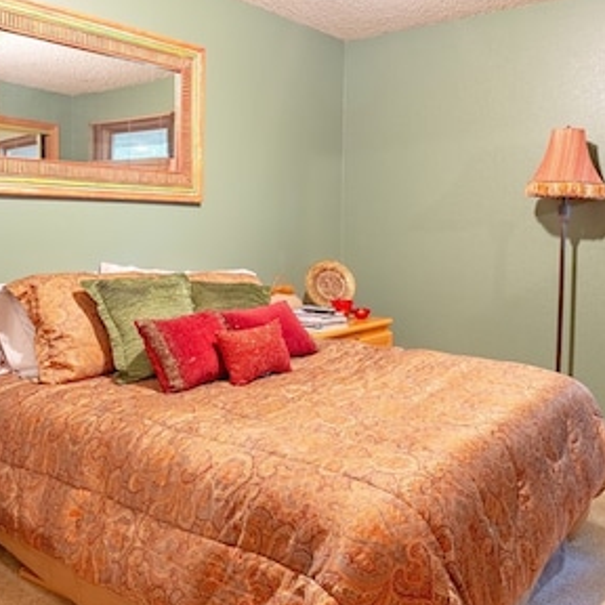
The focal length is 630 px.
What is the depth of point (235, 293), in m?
2.889
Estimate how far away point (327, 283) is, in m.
4.043
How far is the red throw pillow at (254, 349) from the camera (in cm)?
239.3
